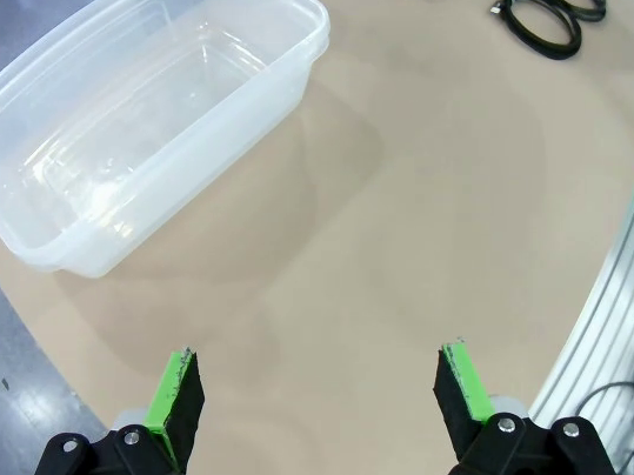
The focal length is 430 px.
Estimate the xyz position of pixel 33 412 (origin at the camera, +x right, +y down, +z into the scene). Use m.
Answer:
(-0.902, 0.553, 1.060)

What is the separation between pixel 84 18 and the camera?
0.336 m

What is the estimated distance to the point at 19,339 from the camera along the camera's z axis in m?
1.134

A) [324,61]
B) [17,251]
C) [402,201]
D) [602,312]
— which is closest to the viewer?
[17,251]

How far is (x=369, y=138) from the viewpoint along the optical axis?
0.435 m

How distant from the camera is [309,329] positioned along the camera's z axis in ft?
1.185

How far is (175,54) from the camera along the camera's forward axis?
1.450 feet

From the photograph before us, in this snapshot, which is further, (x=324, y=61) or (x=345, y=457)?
(x=324, y=61)

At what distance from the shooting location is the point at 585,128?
0.477m

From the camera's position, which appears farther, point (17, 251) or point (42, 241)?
point (42, 241)

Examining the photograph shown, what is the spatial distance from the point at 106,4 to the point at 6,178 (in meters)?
0.203

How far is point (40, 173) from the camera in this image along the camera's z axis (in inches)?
14.99

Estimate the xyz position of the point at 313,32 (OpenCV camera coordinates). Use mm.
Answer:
(-3, -174, 333)

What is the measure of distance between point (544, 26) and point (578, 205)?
32.1cm

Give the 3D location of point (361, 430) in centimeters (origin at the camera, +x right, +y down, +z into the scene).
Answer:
(3.8, 16.3, 33.3)

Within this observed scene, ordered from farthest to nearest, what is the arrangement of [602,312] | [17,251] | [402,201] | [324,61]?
[602,312]
[324,61]
[402,201]
[17,251]

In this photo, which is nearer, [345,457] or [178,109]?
[345,457]

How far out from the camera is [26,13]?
5.279 ft

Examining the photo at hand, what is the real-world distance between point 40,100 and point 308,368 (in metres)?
0.373

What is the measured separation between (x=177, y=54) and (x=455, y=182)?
342 millimetres

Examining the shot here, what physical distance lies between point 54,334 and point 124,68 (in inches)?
11.57

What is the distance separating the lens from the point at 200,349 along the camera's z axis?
0.347m

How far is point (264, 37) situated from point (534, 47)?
0.388m
